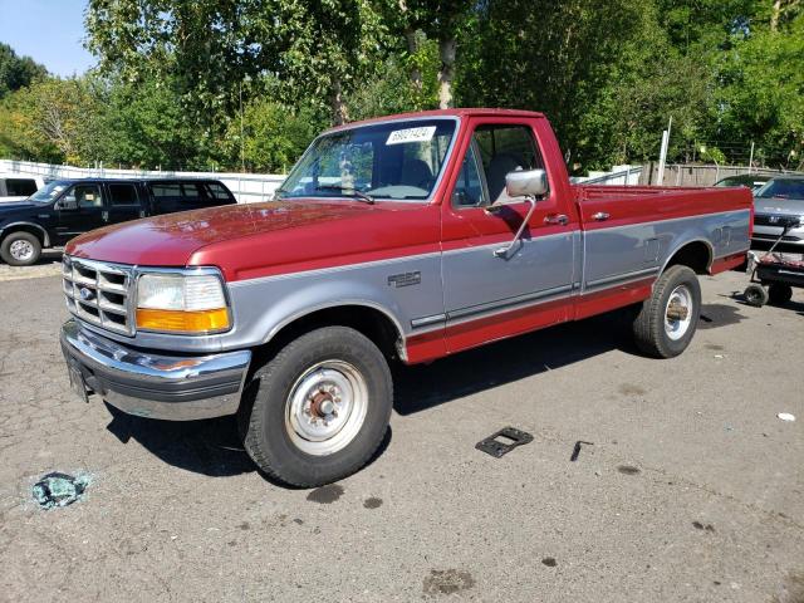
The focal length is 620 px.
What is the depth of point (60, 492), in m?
3.568
